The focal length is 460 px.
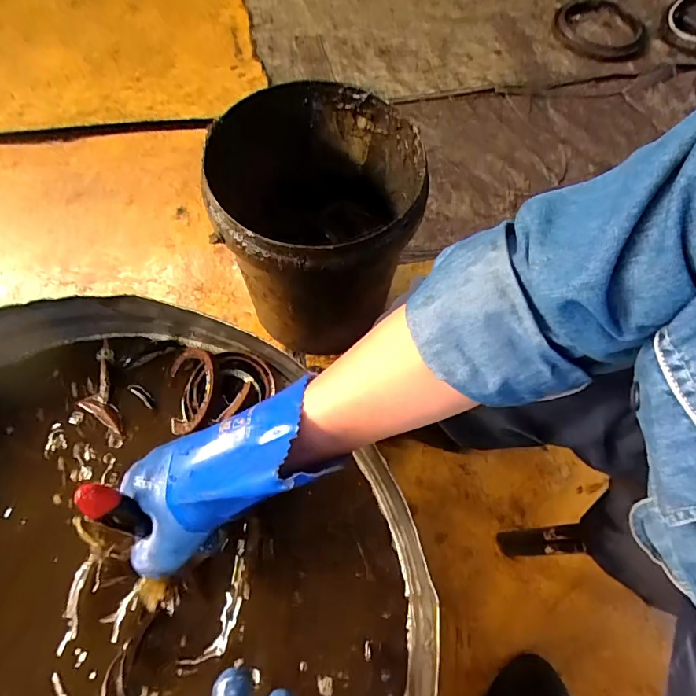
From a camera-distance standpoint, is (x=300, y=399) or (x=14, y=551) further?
(x=14, y=551)

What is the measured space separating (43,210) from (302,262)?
74.1cm

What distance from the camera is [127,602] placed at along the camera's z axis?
1.332 ft

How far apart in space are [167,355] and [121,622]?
9.79 inches

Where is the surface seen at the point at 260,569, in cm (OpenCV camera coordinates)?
(-7.7, 19.6, 40.8)

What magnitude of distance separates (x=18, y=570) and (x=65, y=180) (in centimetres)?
86.7

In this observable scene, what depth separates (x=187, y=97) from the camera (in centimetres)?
100.3

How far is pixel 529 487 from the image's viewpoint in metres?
0.731

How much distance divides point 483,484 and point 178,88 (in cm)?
104.0

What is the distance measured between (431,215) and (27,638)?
0.836 meters

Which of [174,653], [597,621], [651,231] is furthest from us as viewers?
[597,621]

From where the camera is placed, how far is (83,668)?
379mm

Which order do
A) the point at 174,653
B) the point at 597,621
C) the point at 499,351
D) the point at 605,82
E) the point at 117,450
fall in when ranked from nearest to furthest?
the point at 499,351
the point at 174,653
the point at 117,450
the point at 597,621
the point at 605,82

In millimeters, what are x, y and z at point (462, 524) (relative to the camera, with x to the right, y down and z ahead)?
(176, 272, 716)

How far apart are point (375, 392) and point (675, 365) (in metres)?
0.163

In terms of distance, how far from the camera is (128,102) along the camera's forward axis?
3.418 ft

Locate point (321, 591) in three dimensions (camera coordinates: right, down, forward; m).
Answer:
(-0.024, 0.215, 0.407)

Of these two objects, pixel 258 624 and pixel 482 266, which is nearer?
pixel 482 266

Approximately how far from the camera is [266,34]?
102.8 cm

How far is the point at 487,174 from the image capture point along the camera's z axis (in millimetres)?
914

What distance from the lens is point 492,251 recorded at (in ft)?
0.889

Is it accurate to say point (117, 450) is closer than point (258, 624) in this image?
No

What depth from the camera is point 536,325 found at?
25.9 cm
